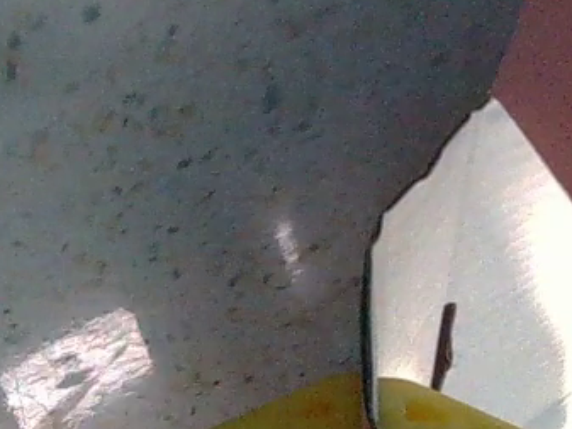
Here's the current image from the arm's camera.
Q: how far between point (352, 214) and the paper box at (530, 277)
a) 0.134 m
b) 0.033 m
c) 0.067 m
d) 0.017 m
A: c)
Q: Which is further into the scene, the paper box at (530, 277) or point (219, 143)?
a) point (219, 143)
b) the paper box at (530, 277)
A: b)
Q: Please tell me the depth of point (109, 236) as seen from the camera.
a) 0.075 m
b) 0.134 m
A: b)
